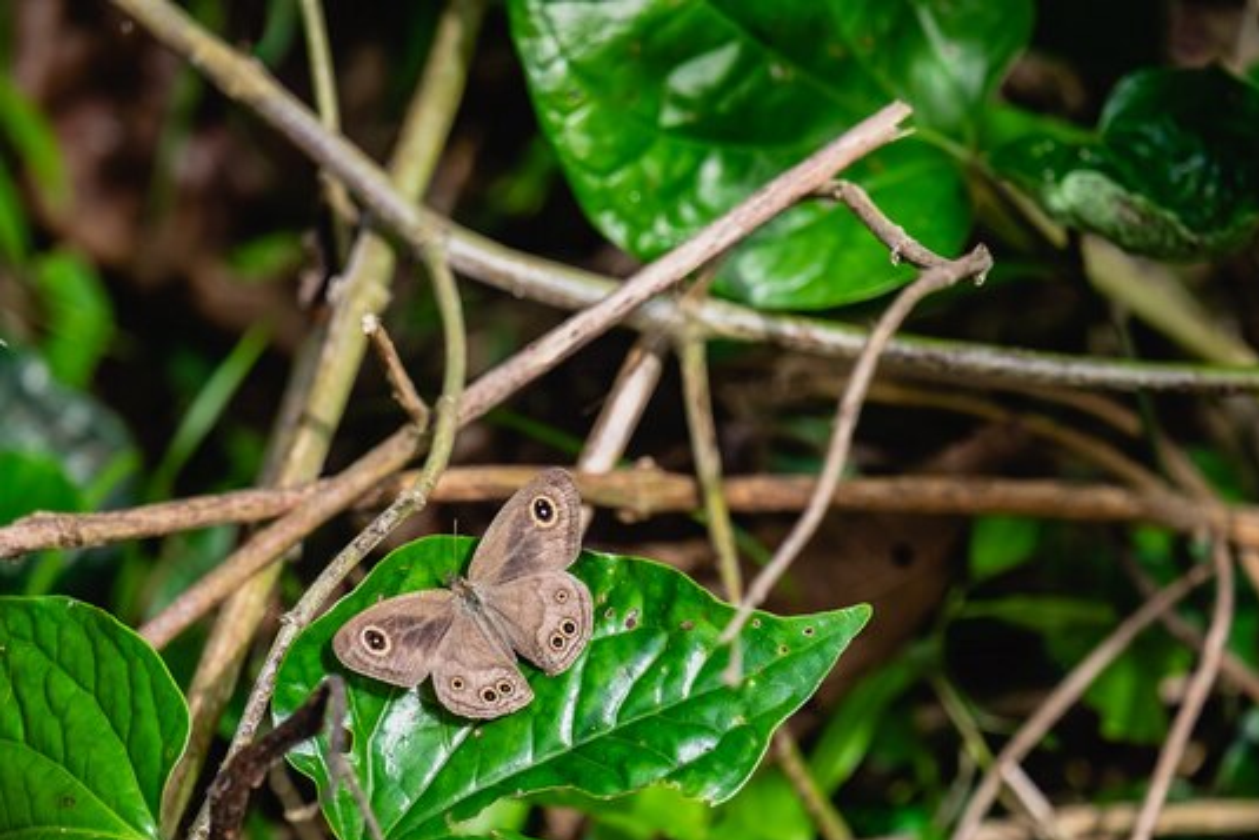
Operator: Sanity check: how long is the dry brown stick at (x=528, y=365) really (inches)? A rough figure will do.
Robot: 5in
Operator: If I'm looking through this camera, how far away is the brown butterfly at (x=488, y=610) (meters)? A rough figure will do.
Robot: 0.28m
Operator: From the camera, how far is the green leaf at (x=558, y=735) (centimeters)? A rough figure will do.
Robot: 28cm
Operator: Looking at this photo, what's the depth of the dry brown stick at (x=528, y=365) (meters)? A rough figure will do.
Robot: 0.32m
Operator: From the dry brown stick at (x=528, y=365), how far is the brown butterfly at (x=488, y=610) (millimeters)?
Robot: 53mm
